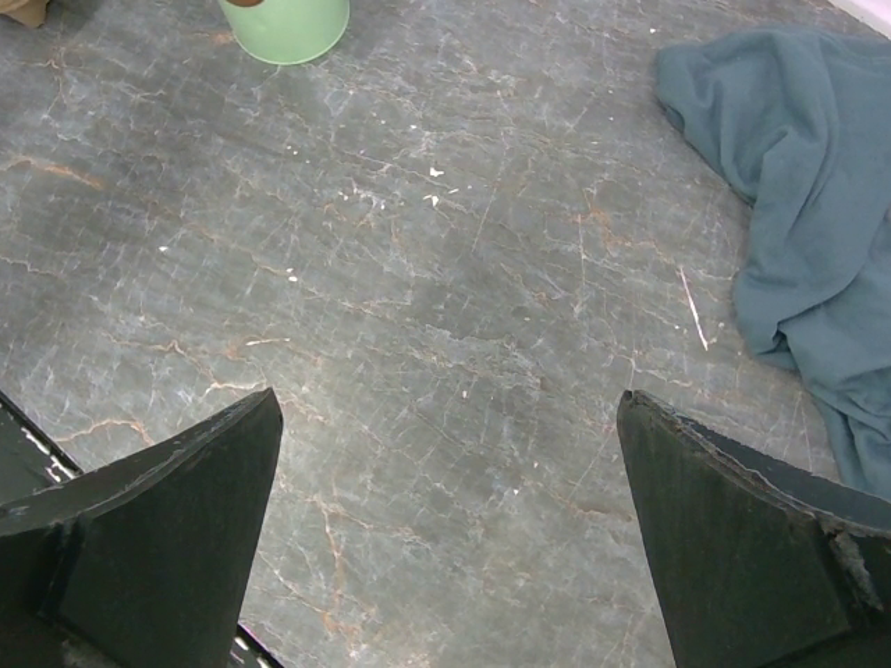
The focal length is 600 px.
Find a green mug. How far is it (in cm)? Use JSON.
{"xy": [286, 31], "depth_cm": 48.5}
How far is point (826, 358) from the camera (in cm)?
40.5
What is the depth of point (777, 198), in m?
0.428
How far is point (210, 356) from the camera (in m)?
0.460
